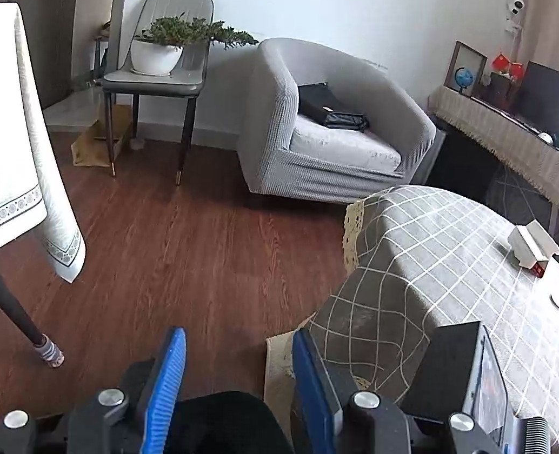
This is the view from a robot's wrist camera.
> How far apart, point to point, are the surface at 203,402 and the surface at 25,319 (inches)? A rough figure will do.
~15 in
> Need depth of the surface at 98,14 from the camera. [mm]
It's about 1896 mm away.
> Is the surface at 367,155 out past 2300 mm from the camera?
No.
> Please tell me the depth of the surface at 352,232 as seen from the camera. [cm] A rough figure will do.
Its depth is about 47 cm.
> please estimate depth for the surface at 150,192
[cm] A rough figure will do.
125 cm.
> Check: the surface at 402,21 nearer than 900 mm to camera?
No.
